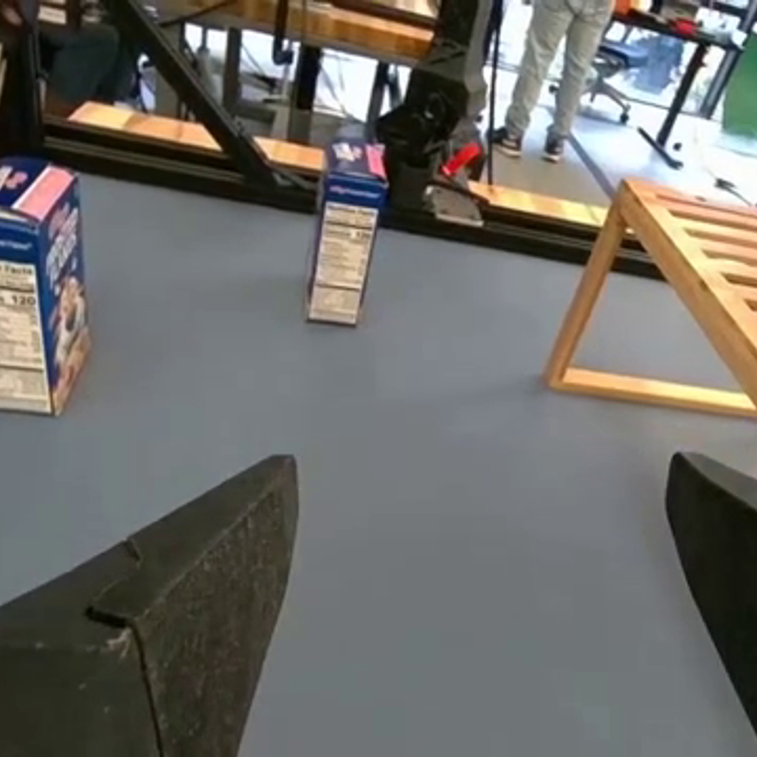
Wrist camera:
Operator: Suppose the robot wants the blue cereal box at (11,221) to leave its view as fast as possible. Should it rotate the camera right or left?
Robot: right
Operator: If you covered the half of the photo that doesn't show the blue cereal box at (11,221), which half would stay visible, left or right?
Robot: left
